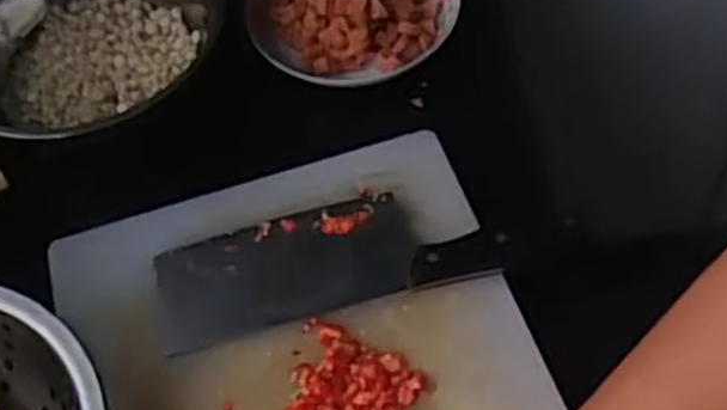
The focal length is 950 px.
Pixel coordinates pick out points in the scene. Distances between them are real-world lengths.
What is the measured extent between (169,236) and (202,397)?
0.128 meters

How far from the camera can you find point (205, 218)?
2.244ft

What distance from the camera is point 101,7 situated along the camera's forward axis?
2.736 feet

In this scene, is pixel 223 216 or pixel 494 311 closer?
pixel 494 311

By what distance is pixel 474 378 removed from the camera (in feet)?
1.935

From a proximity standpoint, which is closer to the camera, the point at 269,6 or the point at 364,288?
the point at 364,288

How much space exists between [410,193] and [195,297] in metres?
0.169

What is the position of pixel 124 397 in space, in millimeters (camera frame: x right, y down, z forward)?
(-152, 123, 605)

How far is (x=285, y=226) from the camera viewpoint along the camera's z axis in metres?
0.667

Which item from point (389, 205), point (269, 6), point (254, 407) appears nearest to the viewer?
point (254, 407)

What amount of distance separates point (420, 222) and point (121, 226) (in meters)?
0.214

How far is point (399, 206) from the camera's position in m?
0.666

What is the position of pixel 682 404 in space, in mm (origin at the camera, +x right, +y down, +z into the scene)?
(115, 72, 339)

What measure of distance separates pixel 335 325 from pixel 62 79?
33.8cm

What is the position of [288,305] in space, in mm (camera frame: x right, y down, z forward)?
(-50, 68, 639)

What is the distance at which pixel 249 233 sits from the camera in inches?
26.49

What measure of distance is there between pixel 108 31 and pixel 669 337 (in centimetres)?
60.4

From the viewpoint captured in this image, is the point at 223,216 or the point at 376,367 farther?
the point at 223,216

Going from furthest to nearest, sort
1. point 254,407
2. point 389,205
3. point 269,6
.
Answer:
point 269,6, point 389,205, point 254,407

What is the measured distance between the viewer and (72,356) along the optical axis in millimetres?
568

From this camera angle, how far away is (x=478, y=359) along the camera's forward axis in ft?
1.959

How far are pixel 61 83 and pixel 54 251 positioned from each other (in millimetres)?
175

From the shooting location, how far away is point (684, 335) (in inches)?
13.90
